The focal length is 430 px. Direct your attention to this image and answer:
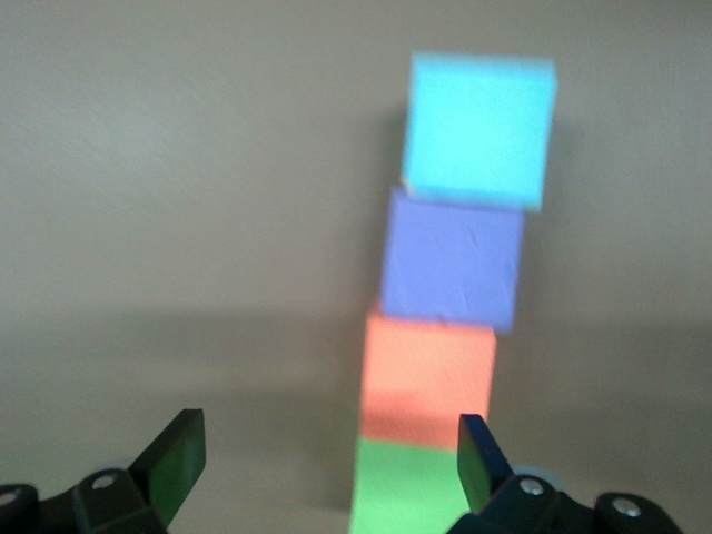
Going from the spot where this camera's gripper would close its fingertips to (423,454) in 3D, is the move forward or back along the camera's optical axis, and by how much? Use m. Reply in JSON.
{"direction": "forward", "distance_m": 0.046}

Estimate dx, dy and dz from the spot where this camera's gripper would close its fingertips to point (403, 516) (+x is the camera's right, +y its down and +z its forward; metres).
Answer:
(0.032, 0.061, 0.051)

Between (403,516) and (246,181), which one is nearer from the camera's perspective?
(403,516)

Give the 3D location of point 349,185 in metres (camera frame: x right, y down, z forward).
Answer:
(-0.006, -0.051, 0.256)

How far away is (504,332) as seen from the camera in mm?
255

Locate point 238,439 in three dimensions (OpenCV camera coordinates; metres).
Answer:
(-0.080, 0.111, 0.283)

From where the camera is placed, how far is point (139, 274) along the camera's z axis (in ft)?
0.912

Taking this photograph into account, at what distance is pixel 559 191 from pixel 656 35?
0.311 ft

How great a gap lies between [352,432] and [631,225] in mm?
205

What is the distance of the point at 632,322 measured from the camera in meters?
0.246

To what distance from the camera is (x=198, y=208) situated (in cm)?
26.9

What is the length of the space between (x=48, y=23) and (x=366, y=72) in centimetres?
20.2

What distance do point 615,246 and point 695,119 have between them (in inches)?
3.07

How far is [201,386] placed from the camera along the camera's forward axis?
0.282 meters

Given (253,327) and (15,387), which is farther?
(15,387)

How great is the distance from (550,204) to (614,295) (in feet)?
0.211

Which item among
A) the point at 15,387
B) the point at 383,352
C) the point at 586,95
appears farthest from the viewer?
the point at 15,387

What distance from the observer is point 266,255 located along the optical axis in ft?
0.875

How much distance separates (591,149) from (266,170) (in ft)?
0.614

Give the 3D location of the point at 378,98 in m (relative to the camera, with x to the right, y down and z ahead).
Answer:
(0.011, -0.100, 0.249)

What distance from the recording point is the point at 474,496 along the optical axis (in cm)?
12.7

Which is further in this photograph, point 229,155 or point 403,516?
point 229,155

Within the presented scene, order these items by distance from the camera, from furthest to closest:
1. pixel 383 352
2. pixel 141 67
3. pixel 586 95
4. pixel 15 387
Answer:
pixel 15 387
pixel 141 67
pixel 586 95
pixel 383 352

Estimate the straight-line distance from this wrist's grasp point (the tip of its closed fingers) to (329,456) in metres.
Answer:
0.126

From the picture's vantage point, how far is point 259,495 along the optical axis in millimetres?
285

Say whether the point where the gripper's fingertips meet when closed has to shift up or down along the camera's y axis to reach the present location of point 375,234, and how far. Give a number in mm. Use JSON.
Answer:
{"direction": "up", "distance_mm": 85}

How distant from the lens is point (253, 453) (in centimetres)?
28.3
